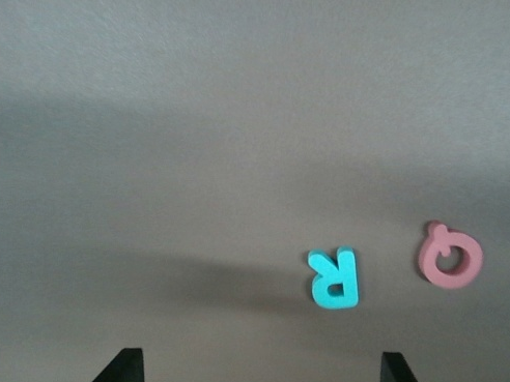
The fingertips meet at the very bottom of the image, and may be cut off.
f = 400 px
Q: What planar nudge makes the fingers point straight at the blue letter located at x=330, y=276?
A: right: 3.3 cm and up: 2.6 cm
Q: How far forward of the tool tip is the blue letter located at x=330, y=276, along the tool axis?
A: 5.8 cm
